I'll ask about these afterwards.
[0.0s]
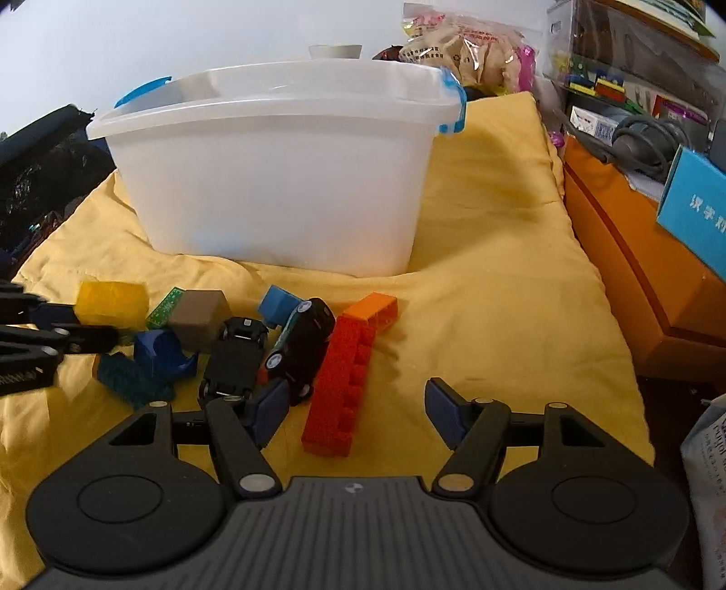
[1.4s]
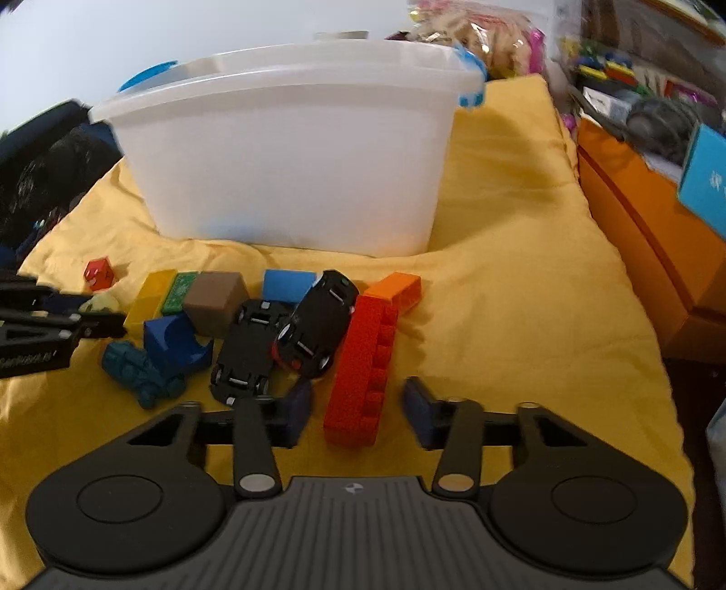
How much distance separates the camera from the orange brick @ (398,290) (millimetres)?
190
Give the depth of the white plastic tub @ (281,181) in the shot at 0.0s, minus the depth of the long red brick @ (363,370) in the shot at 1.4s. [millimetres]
50
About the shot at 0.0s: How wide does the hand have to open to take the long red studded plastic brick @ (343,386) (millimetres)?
24
